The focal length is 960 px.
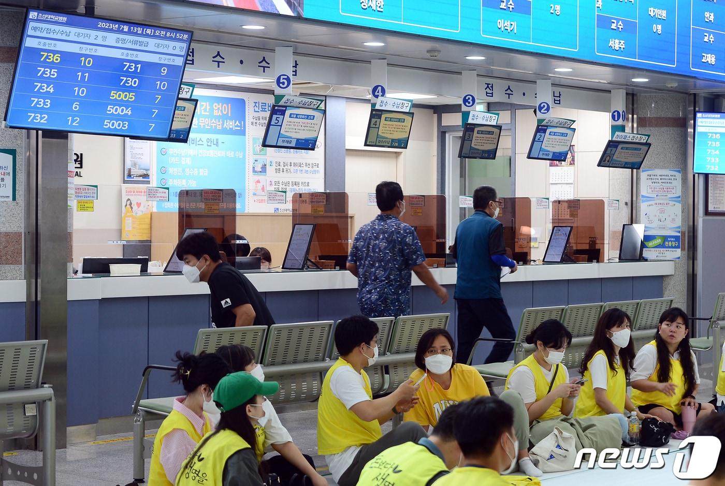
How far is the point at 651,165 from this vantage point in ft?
33.7

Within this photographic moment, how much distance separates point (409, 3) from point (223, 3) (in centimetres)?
161

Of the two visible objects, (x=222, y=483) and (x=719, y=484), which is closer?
(x=719, y=484)

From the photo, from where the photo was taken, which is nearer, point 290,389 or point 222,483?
point 222,483

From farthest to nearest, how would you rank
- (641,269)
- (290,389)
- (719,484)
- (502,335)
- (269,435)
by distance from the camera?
(641,269)
(502,335)
(290,389)
(269,435)
(719,484)

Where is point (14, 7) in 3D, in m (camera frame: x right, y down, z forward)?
(-2.10, -1.42, 5.79)

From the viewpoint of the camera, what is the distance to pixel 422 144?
1327cm

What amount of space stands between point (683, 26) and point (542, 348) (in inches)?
202

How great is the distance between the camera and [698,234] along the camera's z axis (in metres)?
10.2

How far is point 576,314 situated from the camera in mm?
7000

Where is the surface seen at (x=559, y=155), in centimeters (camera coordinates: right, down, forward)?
(205, -91, 995)

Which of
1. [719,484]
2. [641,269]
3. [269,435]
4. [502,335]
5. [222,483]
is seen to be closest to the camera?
[719,484]

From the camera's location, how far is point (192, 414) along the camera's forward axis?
3453 mm

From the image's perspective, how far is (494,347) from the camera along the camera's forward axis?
6695 mm

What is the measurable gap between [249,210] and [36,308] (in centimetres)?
528

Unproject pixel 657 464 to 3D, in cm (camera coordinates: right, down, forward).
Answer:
(144, 108, 468)

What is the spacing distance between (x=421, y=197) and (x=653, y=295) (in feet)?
10.5

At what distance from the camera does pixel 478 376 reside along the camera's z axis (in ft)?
15.1

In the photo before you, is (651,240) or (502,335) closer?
(502,335)

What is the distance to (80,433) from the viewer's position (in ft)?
19.7

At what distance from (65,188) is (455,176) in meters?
8.35

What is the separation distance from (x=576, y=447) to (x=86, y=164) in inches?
266

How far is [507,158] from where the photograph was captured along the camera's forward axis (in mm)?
13141
